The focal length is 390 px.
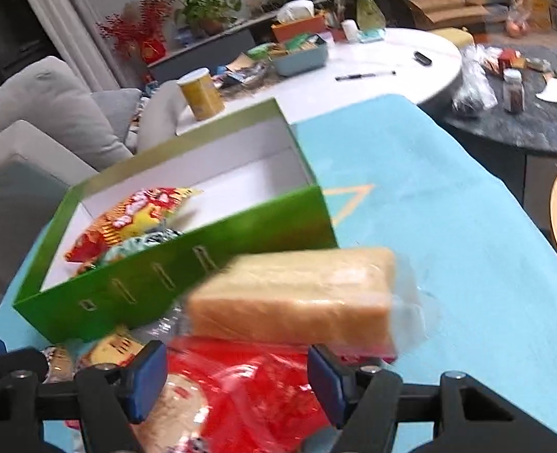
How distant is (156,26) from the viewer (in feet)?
6.910

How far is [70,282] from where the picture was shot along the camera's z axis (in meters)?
0.262

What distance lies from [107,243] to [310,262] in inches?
8.93

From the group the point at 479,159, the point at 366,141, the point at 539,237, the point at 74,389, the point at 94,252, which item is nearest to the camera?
the point at 74,389

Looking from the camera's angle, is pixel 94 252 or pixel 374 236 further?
pixel 94 252

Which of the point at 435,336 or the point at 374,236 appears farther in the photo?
the point at 374,236

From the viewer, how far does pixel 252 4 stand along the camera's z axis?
2126 mm

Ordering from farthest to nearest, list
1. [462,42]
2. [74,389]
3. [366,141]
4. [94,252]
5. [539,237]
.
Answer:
[462,42] → [366,141] → [94,252] → [539,237] → [74,389]

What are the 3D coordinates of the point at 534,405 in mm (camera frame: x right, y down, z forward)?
(142, 91, 158)

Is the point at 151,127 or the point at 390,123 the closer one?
the point at 390,123

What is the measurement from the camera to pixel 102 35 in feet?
6.767

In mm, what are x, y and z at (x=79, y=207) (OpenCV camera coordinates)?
(-244, -27, 433)

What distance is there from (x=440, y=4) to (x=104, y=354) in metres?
2.328

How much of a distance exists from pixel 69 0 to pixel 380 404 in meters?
2.628

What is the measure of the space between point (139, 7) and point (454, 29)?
1819 millimetres

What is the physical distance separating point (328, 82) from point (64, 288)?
0.758 m

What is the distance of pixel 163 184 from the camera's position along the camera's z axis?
44.6 cm

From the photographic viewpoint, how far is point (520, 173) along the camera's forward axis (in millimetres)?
639

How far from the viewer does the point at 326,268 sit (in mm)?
190

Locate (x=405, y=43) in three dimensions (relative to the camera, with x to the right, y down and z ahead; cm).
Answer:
(35.0, -49.2, 92.3)

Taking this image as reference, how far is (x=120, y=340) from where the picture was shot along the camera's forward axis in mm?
264

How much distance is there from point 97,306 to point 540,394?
31.5cm

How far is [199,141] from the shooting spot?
16.71 inches
